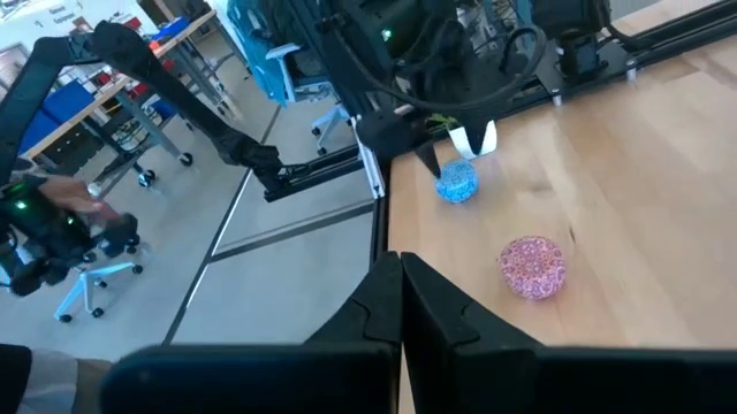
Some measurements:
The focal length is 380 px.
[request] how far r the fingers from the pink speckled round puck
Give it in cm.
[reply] Around 32.0 cm.
